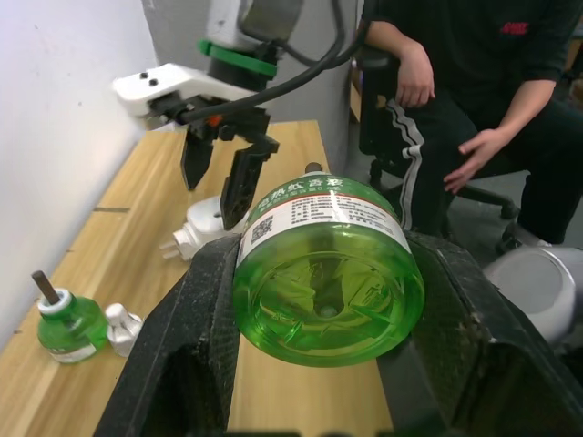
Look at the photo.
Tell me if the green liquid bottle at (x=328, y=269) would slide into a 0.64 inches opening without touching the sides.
no

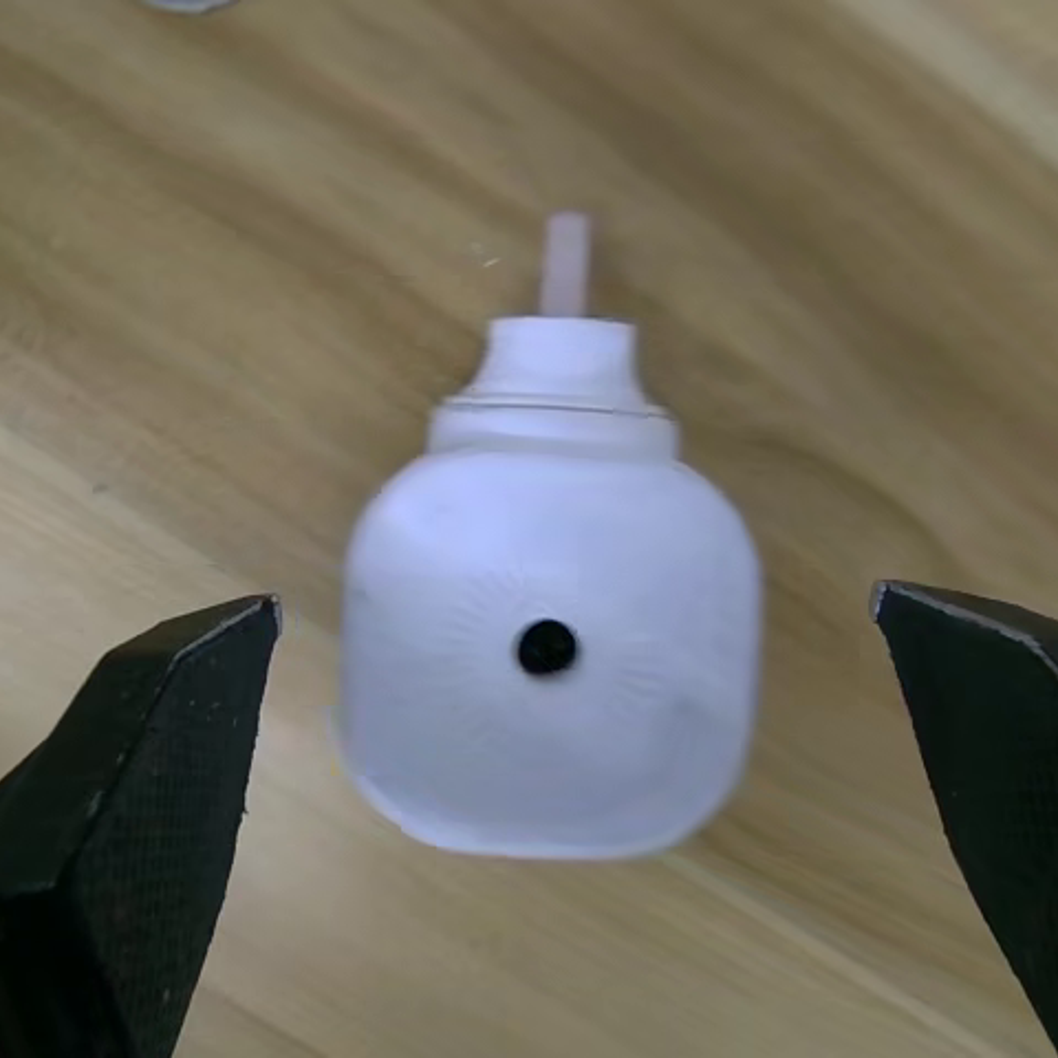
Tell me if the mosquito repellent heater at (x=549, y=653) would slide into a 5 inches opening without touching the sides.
yes

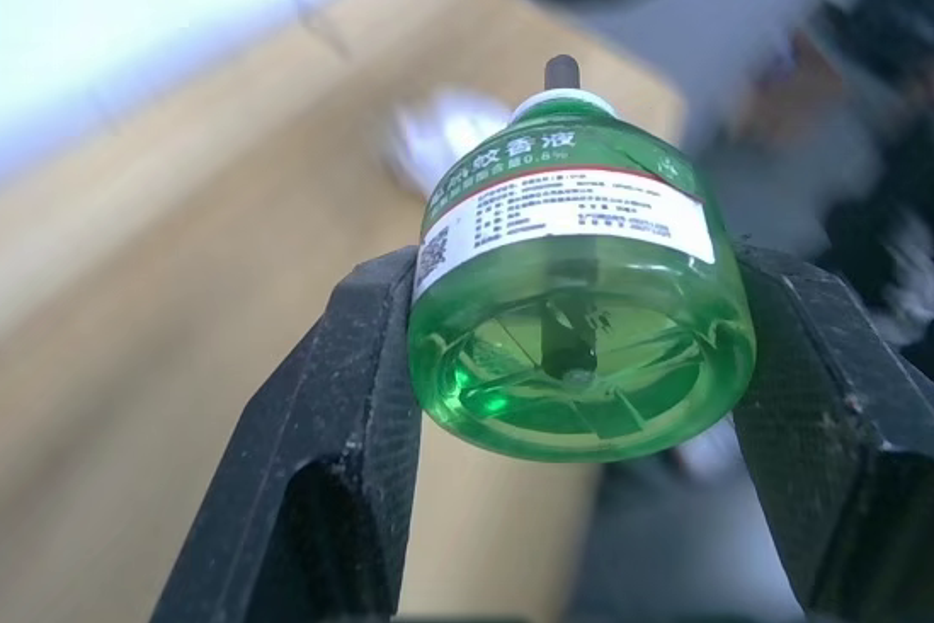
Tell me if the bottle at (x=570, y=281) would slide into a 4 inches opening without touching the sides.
yes

